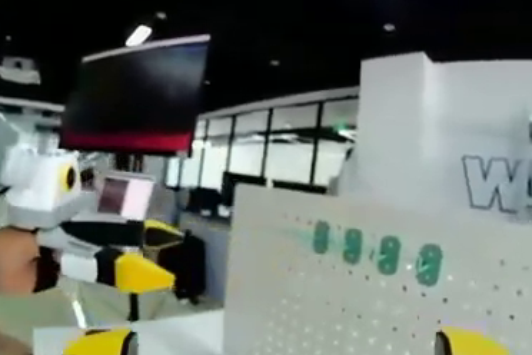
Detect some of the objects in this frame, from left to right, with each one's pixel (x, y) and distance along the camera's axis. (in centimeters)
computer monitor: [129, 196]; 88.6 cm
linear ceiling light: [140, 33]; 272.7 cm
black television screen: [145, 99]; 76.6 cm
computer monitor: [206, 201]; 307.3 cm
computer monitor: [229, 182]; 309.2 cm

